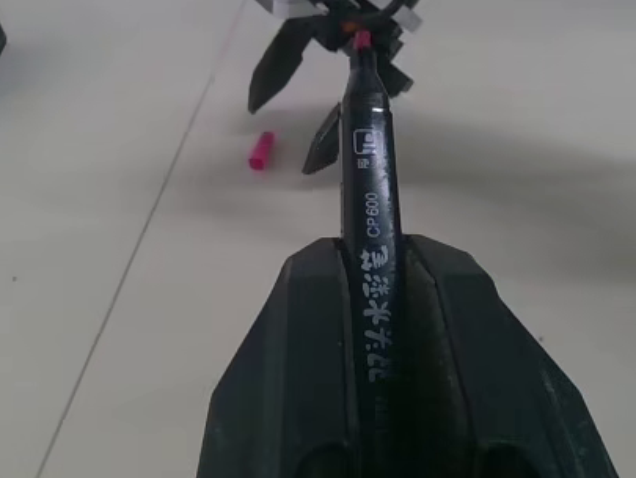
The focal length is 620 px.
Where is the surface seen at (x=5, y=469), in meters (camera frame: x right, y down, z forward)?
(-0.140, 0.103, 0.278)

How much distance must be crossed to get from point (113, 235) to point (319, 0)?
0.186m

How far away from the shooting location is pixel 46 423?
11.50 inches

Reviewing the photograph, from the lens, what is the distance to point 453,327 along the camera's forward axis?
6.9 centimetres

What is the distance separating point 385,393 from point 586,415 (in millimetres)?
24

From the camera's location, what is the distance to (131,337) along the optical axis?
322 millimetres

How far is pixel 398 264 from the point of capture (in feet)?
0.293

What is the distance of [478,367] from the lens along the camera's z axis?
0.065m

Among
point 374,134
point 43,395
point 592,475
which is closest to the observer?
point 592,475

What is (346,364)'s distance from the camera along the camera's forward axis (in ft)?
0.213

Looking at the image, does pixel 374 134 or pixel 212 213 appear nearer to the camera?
pixel 374 134

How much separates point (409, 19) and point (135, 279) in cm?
21.1

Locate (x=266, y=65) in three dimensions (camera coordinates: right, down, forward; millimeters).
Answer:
(-32, -110, 386)

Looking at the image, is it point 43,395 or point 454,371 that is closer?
point 454,371

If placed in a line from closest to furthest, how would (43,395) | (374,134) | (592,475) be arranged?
1. (592,475)
2. (374,134)
3. (43,395)

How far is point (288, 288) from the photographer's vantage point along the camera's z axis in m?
0.075

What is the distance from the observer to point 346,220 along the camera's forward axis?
9.7 centimetres

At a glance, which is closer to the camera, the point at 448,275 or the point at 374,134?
the point at 448,275

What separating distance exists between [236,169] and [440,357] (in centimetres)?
35.6

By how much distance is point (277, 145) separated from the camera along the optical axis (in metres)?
0.426

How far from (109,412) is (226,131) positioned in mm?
223

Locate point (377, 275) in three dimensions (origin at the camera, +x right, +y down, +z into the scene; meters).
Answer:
(0.008, 0.005, 0.088)
